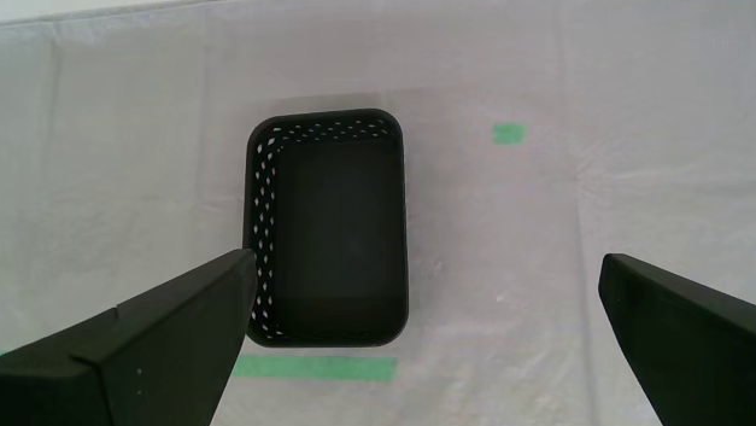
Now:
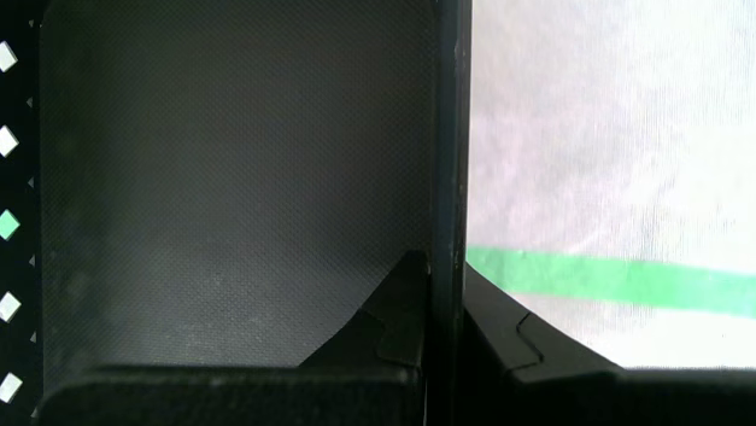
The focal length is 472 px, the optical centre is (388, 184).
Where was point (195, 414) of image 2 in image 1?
on the gripper
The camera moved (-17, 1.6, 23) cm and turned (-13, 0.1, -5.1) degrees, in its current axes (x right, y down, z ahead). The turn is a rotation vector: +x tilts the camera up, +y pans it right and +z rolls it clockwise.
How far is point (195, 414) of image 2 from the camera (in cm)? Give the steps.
In image 1: it moves with the camera, so can't triangulate
Depth by eye ≈ 3.6 cm
